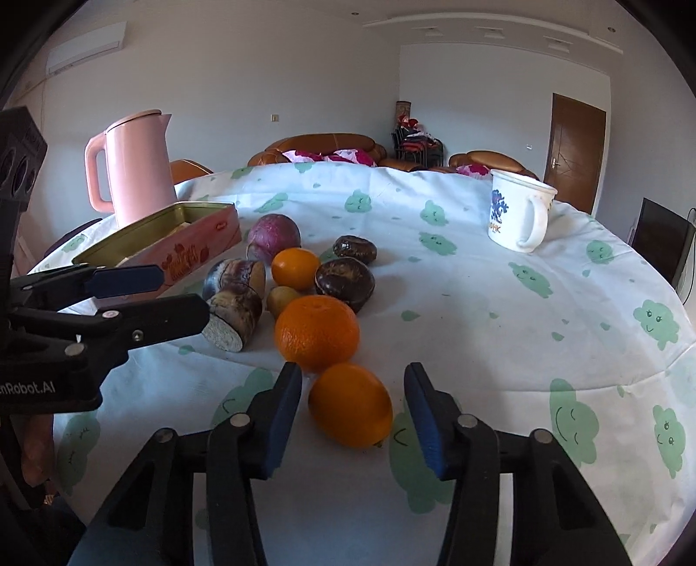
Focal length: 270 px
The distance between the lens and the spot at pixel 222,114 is 196 centimeters.
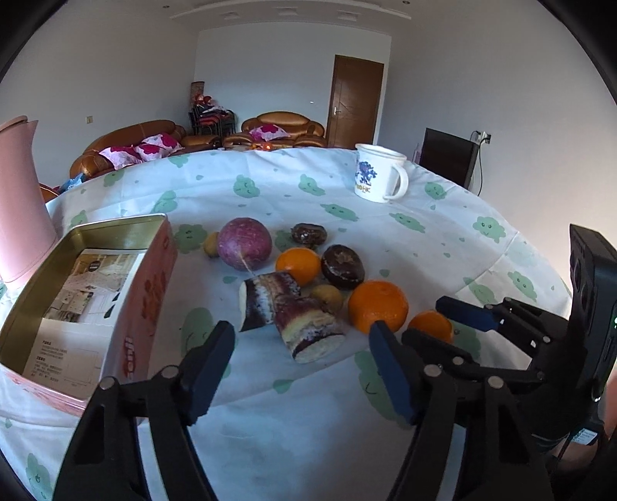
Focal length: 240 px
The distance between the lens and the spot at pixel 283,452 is 10 centimeters.
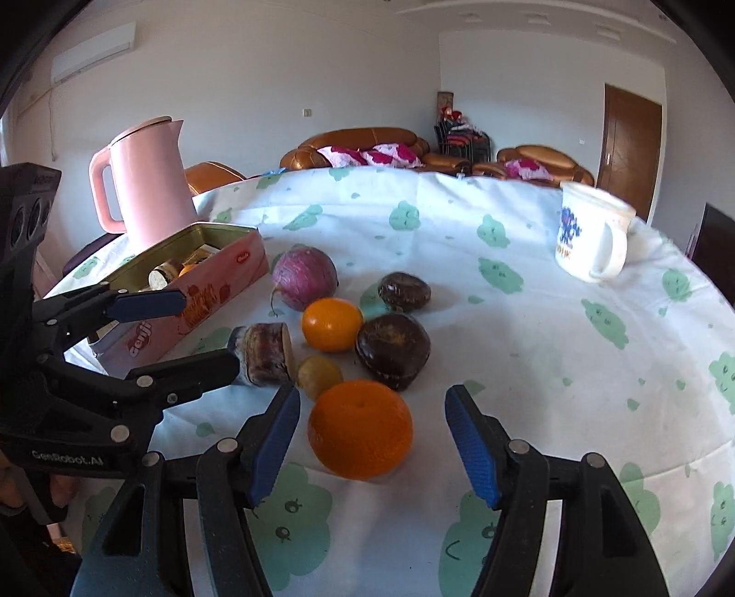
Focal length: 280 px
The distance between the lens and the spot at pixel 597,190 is 24 centimeters.
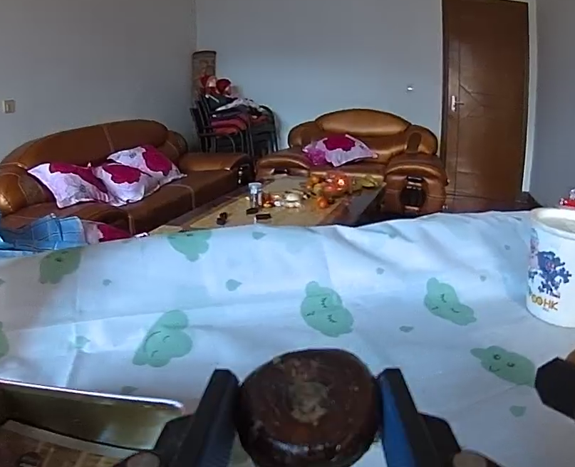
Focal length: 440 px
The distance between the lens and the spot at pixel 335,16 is 403 centimeters.
